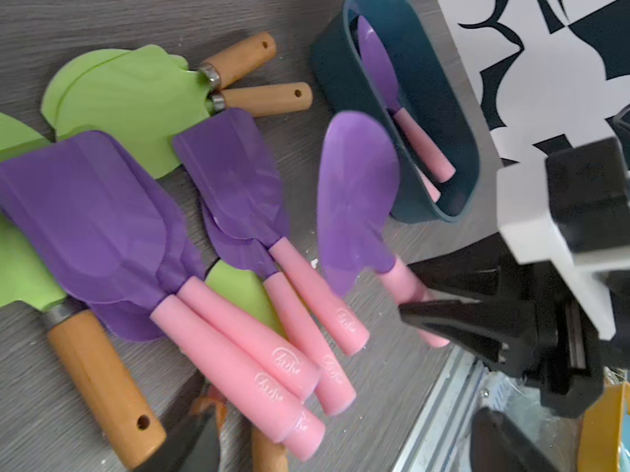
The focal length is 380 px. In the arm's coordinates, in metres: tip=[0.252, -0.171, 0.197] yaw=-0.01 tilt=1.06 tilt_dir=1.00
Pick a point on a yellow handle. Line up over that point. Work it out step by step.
Yellow handle: pixel (112, 394)
Where the gripper would land: (138, 404)
Offset right in the image ≈ -0.013 m
Offset up in the image ≈ 0.005 m
Image right, in the arm's axes = (cos(yaw), sin(yaw)) = (cos(-0.01), sin(-0.01)) = (1.000, -0.010)
Image up, in the arm's axes = (-sin(yaw), cos(yaw)) = (0.010, 1.000)
Move = offset right × image right + offset up × image up = -0.013 × (1.000, -0.010) + 0.005 × (0.010, 1.000) = (-0.013, 0.005) m
New position = tip + move = (0.252, -0.171) + (-0.013, 0.005) = (0.239, -0.166) m
Distance to move = √((-0.013)² + 0.005²) = 0.014 m
Lined up to begin with (within 0.02 m)? 0.014 < 0.02, so yes
